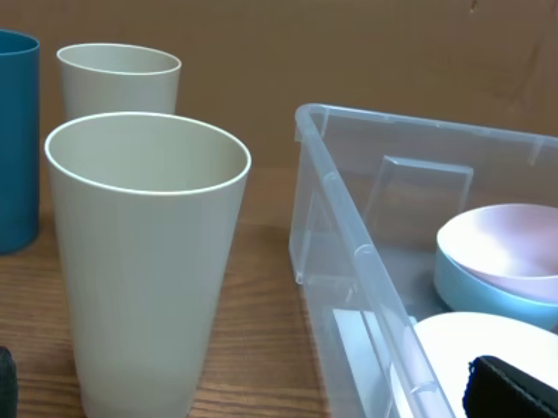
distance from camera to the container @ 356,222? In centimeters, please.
Approximately 24.3cm.
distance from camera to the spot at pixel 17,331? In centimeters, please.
Approximately 30.3cm.
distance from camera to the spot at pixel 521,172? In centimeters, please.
Approximately 46.7cm.
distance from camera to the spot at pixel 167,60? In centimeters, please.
Approximately 35.1cm.
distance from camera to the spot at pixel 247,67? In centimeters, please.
Approximately 55.5cm.
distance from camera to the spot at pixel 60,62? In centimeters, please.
Approximately 30.9cm.
